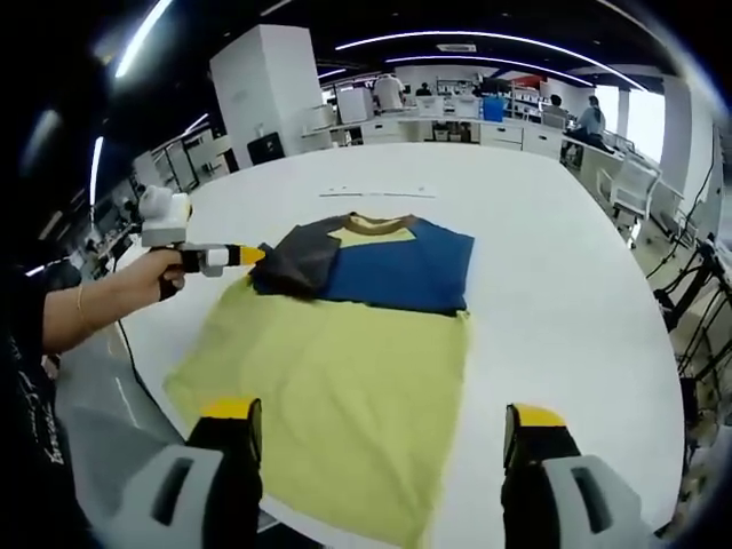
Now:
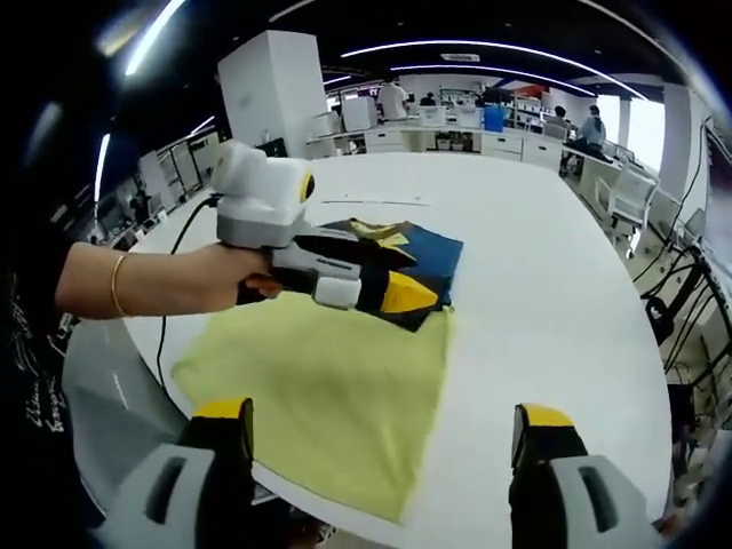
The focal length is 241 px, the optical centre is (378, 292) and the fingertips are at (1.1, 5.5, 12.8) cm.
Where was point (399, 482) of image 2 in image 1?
[414, 509]
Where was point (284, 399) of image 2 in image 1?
[282, 416]
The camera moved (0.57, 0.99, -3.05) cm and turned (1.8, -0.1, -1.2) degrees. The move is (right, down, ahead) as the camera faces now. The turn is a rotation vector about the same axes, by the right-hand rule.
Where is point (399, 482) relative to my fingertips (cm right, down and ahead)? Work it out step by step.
Match in image 1: (414, 509)
Lens distortion: too large to triangulate
Estimated depth ≈ 15.4 cm
Right of the camera ≈ 1.7 cm
Down from the camera ≈ 15.8 cm
From the fingertips = (right, down, depth) - fingertips = (1.7, 15.8, 15.4) - (1.1, 5.5, 12.8) = (0.6, 10.3, 2.6) cm
Is that point where the fingertips would close? no
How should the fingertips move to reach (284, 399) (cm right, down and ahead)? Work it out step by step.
Match in image 1: (282, 416)
Lens distortion: too large to triangulate
Estimated depth ≈ 22.3 cm
Right of the camera ≈ -10.0 cm
Down from the camera ≈ 11.4 cm
From the fingertips = (right, down, depth) - fingertips = (-10.0, 11.4, 22.3) - (1.1, 5.5, 12.8) = (-11.1, 5.9, 9.5) cm
Is that point where the fingertips would close? no
